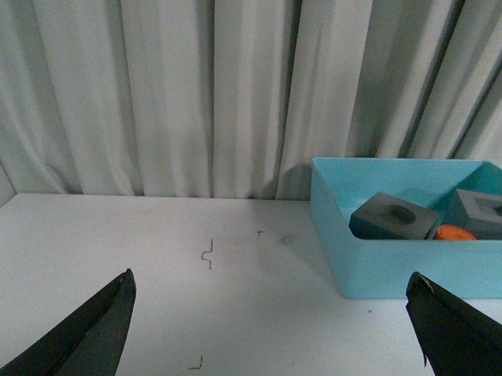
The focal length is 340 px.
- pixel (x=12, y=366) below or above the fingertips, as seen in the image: below
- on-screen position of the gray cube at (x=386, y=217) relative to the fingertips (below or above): above
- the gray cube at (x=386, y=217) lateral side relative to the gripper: right
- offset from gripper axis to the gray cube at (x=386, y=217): 19.8 cm right / 17.1 cm down
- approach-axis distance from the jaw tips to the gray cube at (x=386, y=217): 30.6 cm
